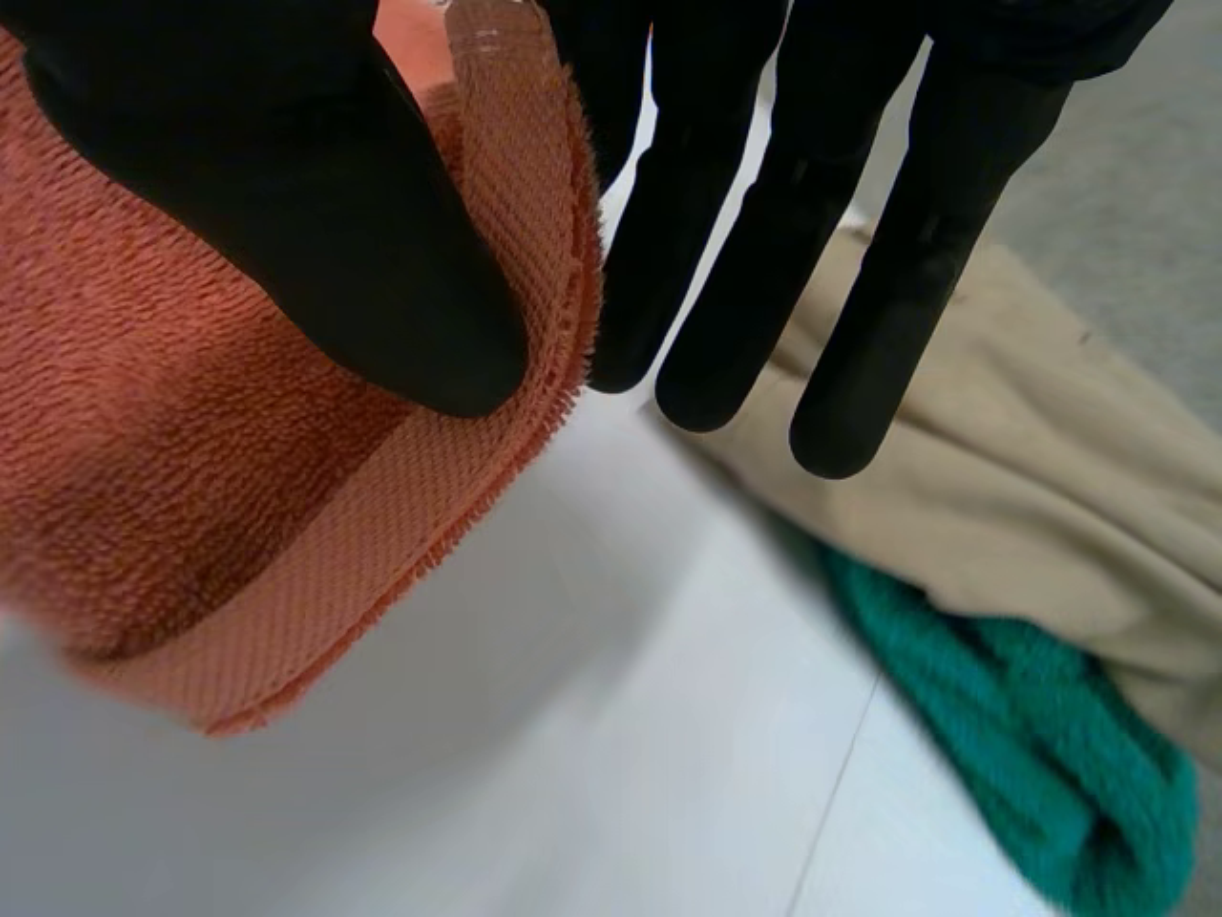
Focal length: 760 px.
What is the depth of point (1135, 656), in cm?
23.0
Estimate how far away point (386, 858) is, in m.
0.162
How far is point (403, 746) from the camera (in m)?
0.169
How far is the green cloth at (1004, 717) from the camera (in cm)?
26.2
